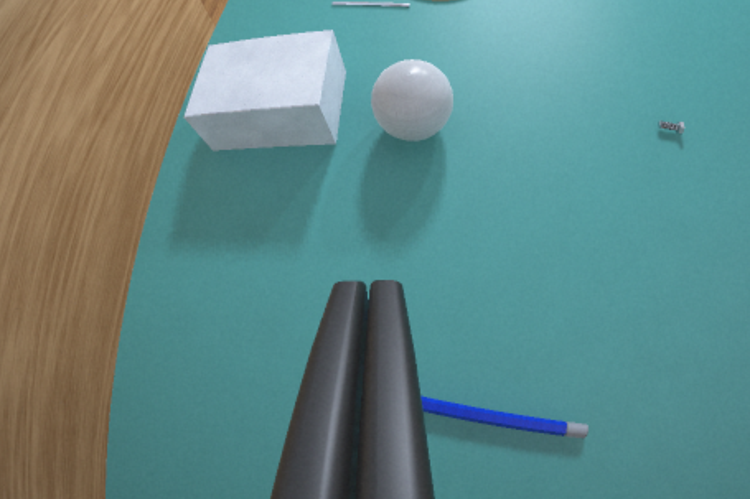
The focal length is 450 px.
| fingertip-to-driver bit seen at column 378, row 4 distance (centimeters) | 35.4 |
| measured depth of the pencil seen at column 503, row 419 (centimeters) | 24.1 |
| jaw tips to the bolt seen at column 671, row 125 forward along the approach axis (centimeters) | 22.0 |
